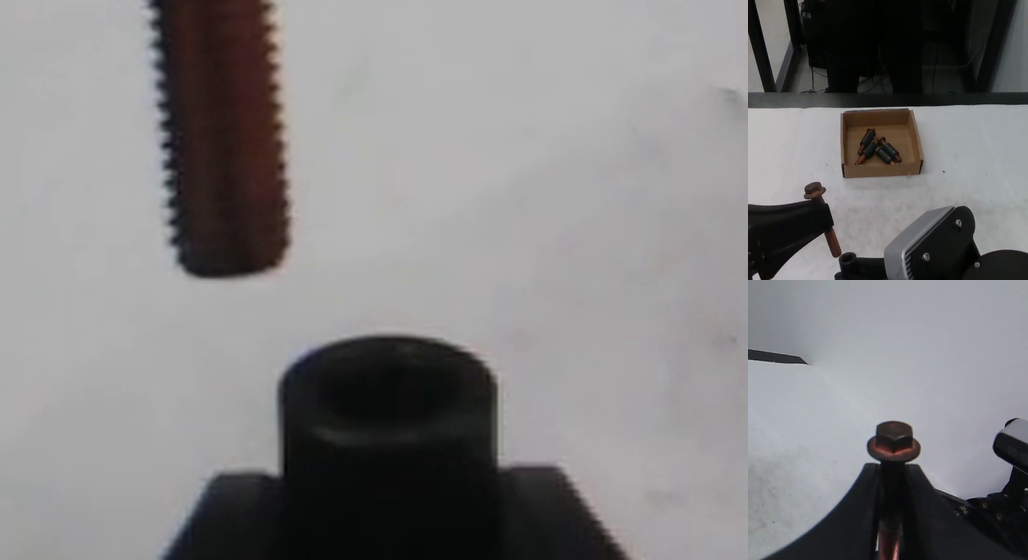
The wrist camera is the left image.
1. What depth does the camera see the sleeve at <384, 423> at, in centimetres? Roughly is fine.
11 cm
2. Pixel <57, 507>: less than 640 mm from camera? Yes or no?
yes
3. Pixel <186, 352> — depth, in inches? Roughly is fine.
15 in
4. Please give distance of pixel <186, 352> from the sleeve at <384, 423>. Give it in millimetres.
287 mm
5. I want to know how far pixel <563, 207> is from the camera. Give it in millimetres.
387 mm
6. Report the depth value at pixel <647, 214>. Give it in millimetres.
376 mm
